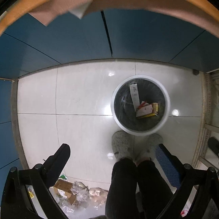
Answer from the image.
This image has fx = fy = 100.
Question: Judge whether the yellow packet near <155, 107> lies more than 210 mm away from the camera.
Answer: Yes.

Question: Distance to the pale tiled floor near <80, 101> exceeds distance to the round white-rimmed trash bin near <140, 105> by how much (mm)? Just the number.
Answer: 146

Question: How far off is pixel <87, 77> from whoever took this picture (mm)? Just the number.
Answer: 667

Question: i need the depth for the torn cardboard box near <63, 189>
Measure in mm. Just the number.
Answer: 631

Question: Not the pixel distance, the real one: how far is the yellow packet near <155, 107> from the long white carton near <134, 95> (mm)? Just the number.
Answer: 123

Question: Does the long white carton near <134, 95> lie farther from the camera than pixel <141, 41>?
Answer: Yes.

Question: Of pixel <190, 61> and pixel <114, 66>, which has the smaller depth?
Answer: pixel <190, 61>

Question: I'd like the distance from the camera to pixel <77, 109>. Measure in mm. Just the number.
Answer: 689

